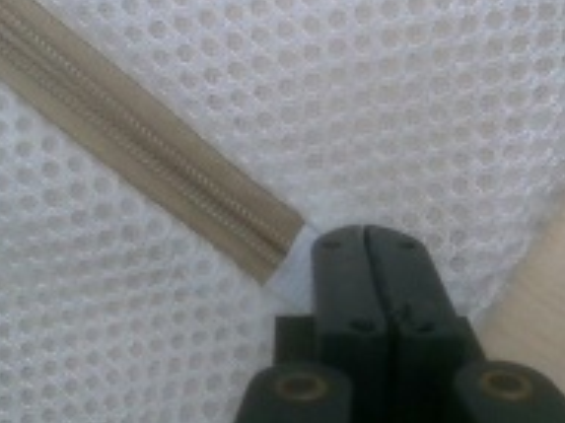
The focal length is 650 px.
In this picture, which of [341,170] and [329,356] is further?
[341,170]

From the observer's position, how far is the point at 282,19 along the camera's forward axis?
110 mm

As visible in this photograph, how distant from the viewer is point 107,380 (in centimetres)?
10.6

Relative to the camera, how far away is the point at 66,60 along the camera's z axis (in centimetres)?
11.5

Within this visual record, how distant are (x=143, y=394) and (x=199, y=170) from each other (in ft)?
0.126

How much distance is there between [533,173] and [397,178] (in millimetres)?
22

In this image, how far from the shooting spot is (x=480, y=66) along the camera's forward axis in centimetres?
10.6

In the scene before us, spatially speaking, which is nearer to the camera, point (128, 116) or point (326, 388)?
point (326, 388)

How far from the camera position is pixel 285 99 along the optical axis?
11.0cm

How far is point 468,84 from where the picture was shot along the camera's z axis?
107 millimetres

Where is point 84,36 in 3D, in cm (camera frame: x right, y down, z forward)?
(-3.5, -3.0, 11.5)

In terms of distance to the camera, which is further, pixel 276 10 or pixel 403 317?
pixel 276 10

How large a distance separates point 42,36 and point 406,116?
0.065 meters

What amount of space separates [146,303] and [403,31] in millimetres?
63

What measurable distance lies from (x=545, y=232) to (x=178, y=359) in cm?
6.4

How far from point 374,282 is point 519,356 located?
0.044m

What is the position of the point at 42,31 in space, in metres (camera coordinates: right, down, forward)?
(-0.042, -0.032, 0.115)

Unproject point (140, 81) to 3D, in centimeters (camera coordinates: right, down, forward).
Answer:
(-2.5, -2.3, 11.4)

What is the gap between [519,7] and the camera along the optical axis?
0.347 feet

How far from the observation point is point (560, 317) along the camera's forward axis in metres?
0.106

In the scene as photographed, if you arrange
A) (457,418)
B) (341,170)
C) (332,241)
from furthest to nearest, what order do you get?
(341,170) > (332,241) > (457,418)

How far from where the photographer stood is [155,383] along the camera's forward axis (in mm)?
99

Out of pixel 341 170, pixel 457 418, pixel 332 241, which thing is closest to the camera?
pixel 457 418
